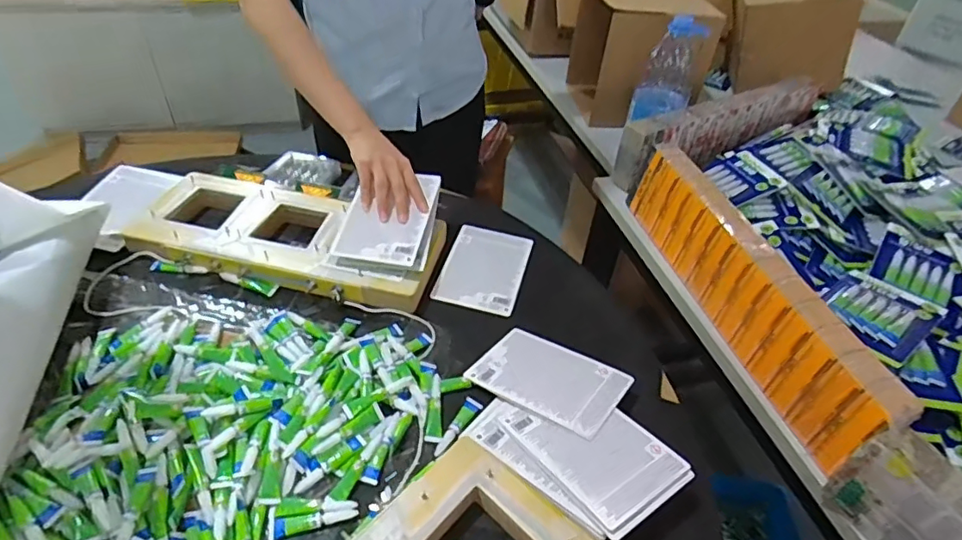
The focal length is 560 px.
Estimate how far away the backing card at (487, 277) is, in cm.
83.0
